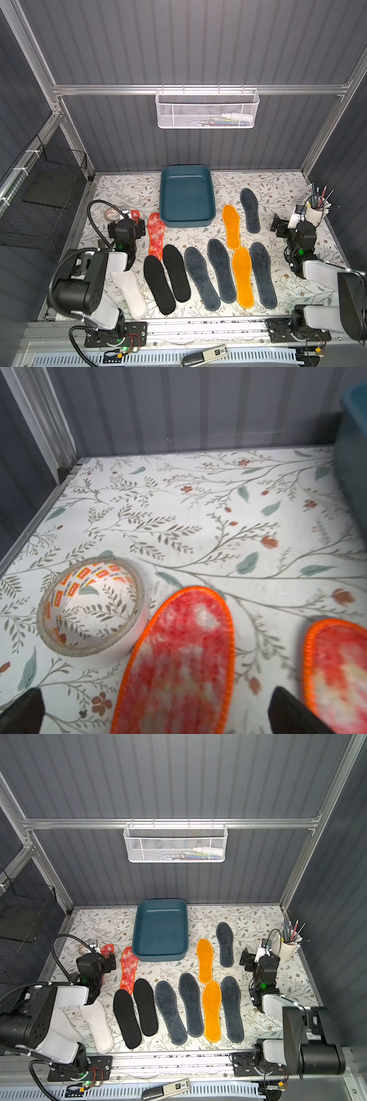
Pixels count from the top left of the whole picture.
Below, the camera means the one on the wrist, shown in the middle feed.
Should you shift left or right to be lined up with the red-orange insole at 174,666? right
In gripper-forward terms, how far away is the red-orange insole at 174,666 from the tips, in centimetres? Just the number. 6
